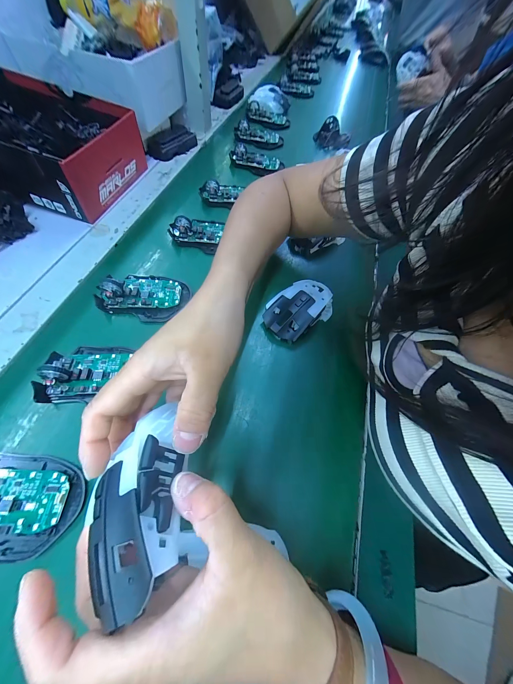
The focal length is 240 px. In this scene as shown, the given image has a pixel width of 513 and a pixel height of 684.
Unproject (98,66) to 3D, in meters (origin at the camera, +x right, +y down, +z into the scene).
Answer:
(-0.260, -0.455, 0.388)

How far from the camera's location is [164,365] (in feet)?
0.485

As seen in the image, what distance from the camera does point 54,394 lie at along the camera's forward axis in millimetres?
245

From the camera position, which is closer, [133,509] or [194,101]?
[133,509]

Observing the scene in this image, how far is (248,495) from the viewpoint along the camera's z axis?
237mm

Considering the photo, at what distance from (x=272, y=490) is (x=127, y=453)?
165 mm

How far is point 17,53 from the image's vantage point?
1.325 ft

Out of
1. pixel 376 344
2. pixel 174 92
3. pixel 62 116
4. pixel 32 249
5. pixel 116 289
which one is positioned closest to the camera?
pixel 376 344

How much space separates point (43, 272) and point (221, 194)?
306 mm

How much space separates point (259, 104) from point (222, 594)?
0.856 m

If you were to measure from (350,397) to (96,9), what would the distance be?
786 millimetres

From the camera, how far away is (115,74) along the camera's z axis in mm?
392

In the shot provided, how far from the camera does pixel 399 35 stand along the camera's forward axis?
0.770 meters

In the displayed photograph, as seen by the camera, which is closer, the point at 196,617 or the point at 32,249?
the point at 196,617

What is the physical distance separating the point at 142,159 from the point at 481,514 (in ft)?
2.119

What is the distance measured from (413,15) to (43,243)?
1.271 m

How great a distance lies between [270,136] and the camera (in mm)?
552

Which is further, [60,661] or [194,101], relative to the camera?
[194,101]

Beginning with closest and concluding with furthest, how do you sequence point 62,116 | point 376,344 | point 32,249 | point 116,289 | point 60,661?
point 60,661, point 376,344, point 116,289, point 32,249, point 62,116

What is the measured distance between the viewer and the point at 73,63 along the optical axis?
39.7cm

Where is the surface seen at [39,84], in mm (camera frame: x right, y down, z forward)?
(-369, -438, 400)

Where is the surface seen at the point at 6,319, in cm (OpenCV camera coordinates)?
(-30.9, -2.8, 29.1)

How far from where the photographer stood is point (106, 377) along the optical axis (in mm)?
262
